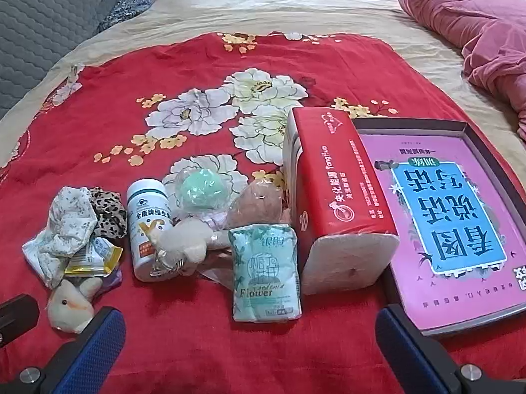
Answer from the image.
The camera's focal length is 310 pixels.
Determine the length of the green tissue pack. Give it in cm. Digits only.

7.8

So how far away from us is the beige plush animal at x=70, y=311 in this picture (cm)? Digits only.

24.6

Edge to edge, how wide is the green tissue pack (cm)? Digits only.

5.0

What's the as-the-crow-flies distance from the beige plush animal at x=70, y=311 to the green tissue pack at x=265, y=250 (cm)? Digits only.

19.3

I'm trying to tell which is farther from the camera, the white bottle or the green tissue pack.

white bottle

Let me check the distance from the red box at x=343, y=223 to the white bottle at x=148, y=211. Give it in cm. Digits only.

19.2

